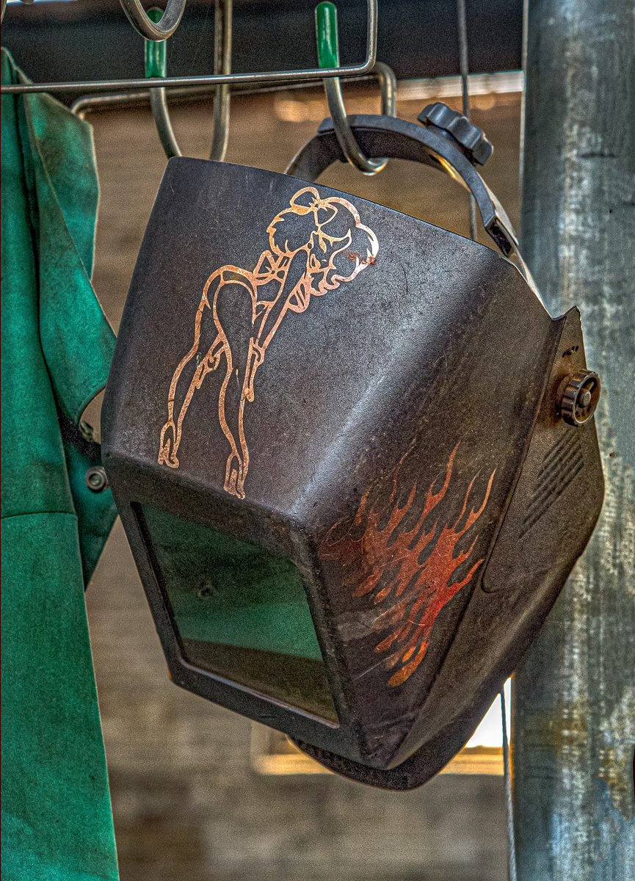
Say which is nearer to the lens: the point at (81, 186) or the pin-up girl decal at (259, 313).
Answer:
the pin-up girl decal at (259, 313)
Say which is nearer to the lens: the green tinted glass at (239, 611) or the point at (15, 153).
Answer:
the green tinted glass at (239, 611)
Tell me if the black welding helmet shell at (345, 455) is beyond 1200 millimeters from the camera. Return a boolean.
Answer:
false
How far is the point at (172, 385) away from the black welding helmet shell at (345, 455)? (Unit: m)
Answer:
0.095 meters
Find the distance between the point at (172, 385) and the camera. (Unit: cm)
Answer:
69.8 centimeters
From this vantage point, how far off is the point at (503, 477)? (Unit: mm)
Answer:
697 millimeters
